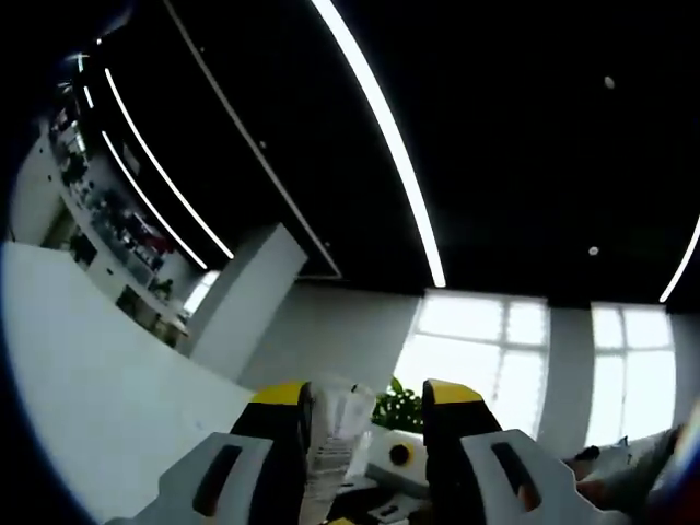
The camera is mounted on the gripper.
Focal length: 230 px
the spot at (241, 347) observed depth (feet): 8.2
distance from camera to the spot at (358, 322) (feet): 10.4
the spot at (528, 429) depth (feet): 4.8
the spot at (286, 257) range from camera (feet): 10.2
the spot at (513, 303) depth value (feet): 8.0
the spot at (432, 356) distance from lens (feet): 8.1
camera range to the spot at (415, 331) (feet): 9.1
real distance the spot at (241, 347) to the spot at (528, 429) (feet): 11.1
